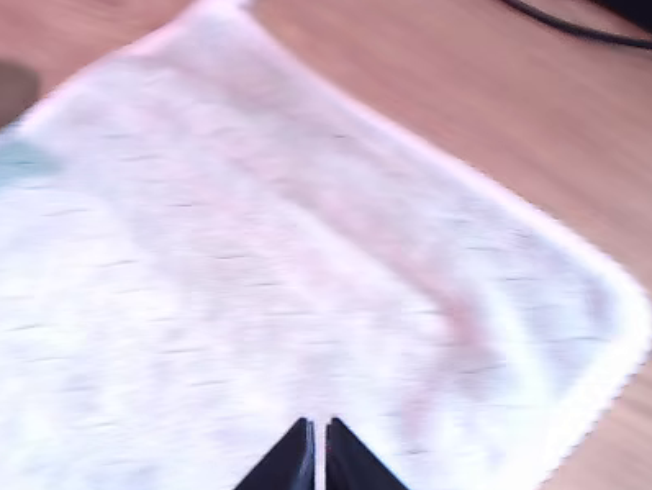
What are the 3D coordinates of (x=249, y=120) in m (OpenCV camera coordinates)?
(-0.036, -0.059, 0.355)

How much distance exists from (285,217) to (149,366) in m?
0.09

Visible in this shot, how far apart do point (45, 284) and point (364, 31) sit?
20.3 cm

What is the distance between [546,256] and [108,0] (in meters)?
0.27

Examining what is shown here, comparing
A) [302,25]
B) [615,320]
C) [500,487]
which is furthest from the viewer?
[302,25]

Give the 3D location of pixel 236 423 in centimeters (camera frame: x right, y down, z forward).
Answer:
(-3.2, 6.4, 26.3)

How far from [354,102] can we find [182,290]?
127 mm

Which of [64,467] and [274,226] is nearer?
[64,467]

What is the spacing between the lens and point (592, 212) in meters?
0.31

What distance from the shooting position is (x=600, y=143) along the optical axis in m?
0.34

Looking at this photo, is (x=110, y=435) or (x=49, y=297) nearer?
(x=110, y=435)

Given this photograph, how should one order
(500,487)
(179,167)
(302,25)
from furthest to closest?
1. (302,25)
2. (179,167)
3. (500,487)

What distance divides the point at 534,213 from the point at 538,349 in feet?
0.21

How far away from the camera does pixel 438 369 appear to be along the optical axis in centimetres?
27.5

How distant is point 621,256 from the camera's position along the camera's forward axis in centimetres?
30.0

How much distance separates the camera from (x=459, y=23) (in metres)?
0.39

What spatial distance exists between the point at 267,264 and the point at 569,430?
0.431 ft

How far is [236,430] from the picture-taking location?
0.859 feet

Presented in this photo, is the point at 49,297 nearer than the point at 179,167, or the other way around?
the point at 49,297

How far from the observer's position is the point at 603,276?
29.6 cm

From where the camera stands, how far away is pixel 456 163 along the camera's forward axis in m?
0.33

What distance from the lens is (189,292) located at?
298 millimetres

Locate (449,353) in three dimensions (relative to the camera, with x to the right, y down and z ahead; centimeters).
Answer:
(4.7, 4.1, 27.8)
